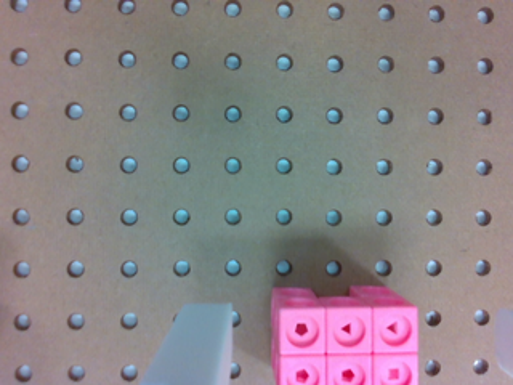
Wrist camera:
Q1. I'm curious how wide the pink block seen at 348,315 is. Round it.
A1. 2 centimeters

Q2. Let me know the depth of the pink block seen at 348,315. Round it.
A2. 20 centimeters

